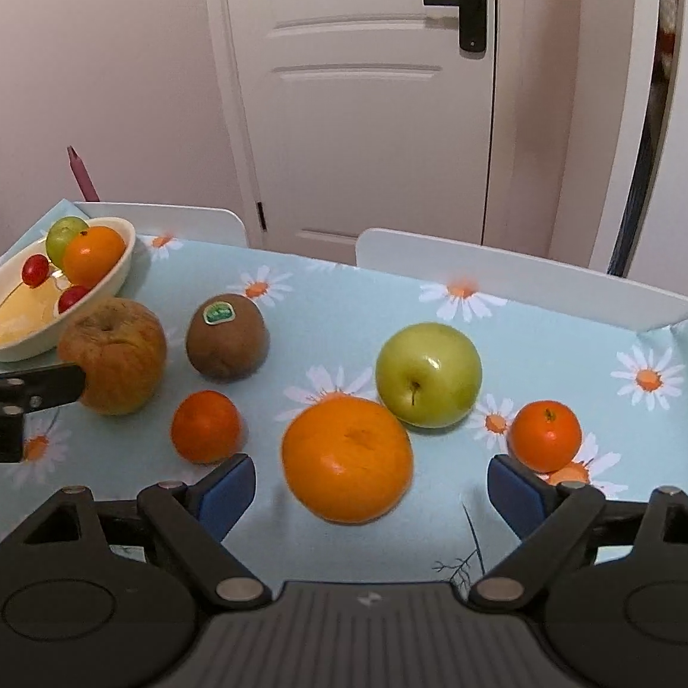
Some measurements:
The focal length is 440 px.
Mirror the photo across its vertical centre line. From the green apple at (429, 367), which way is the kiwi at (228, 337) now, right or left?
right
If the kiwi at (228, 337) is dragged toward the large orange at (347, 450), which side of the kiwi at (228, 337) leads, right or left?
right
